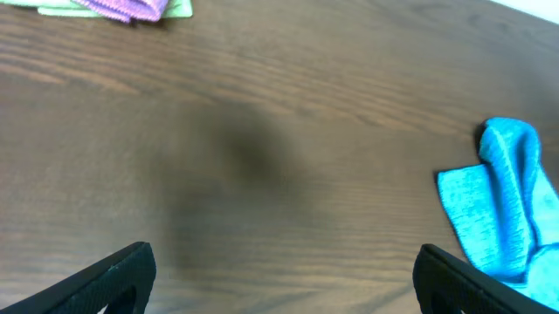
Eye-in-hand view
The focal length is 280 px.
> Need the farther of the spot at pixel x=153, y=139 and the spot at pixel x=213, y=79 from the camera. Reply in plain English.
My answer is the spot at pixel x=213, y=79.
> distance from camera to the spot at pixel x=529, y=79? Reply in plain English.
Roughly 52.2cm from the viewpoint.
> What is the depth value of the spot at pixel x=377, y=130? Reply in plain English.
About 35.0cm from the camera.
> What depth would a depth sensor at the camera report for the spot at pixel x=487, y=76? Reply in plain English.
Around 48.0cm.
> Is the separation between the spot at pixel x=365, y=169 and the camera under 20cm? Yes or no?
no
